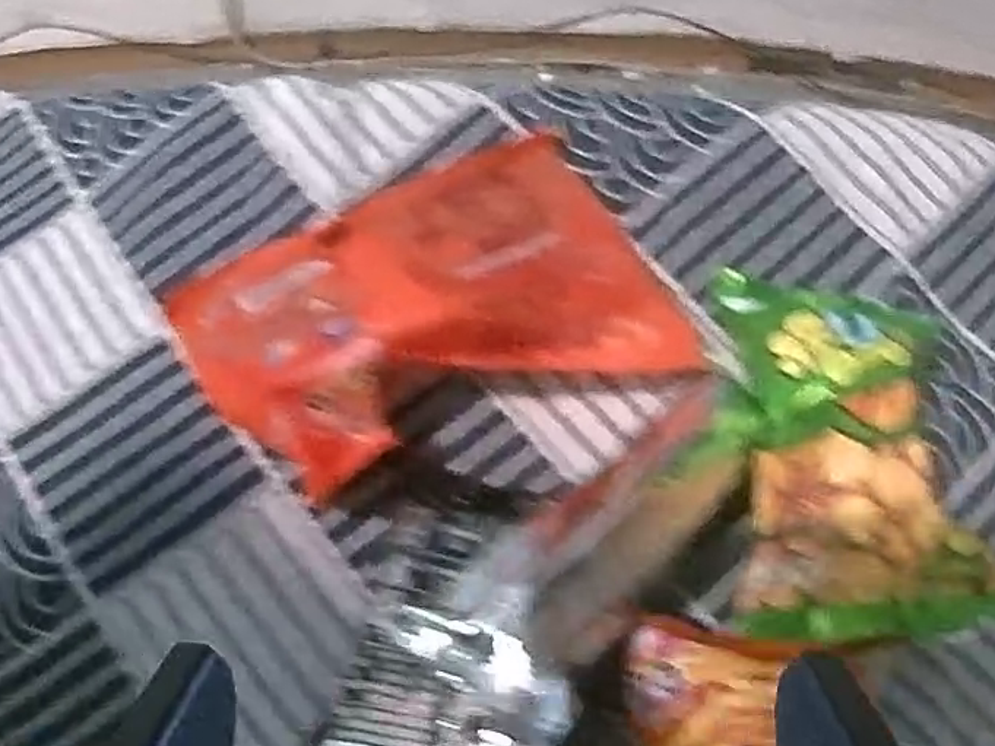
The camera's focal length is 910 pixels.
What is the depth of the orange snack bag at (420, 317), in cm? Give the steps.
Real span ≈ 14.7 cm
Edges: (205, 391), (631, 246)
Span in the image = sqrt((631 - 205)^2 + (391 - 246)^2) = 450 px
Depth = focal length * real span / span in the image = 910 * 14.7 / 450 = 29.7 cm
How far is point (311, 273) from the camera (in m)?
0.291
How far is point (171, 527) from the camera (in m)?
0.279
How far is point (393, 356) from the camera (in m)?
0.260
